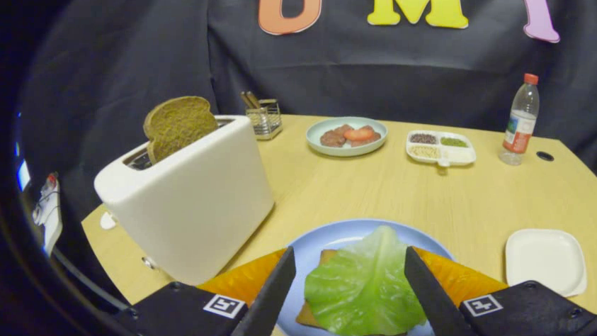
Pixel (474, 158) and the round blue plate @ (323, 239): which is further from the camera?
Answer:
pixel (474, 158)
Report the depth value at pixel (512, 281). Use centimeters. Roughly is fine. Don't use digits.
Answer:
fourteen centimetres
Give me the range from the camera to the white toaster @ (191, 204). Use centimeters. Roughly is fine. Don't use digits.
Answer:
twenty-two centimetres
Report the depth value at pixel (175, 219). Use centimeters. Roughly is fine. Don't use digits.
Answer:
twenty centimetres
At what distance from the camera does pixel (513, 88) appear (centimeters)? Roughly is fine. Don't use digits.
Answer:
forty-eight centimetres
What is the depth value of pixel (494, 147) (centimeters)? Roughly is fine. Don't use digits.
Answer:
forty-two centimetres
camera to pixel (472, 177) longer than camera to pixel (179, 164)? Answer yes or no.
Answer:
yes
How far apart are pixel (179, 164) and the round blue plate @ (323, 239) in real space, point to point (centimeters)? Roughly is fine. Don't use digits.
Answer:
twenty centimetres
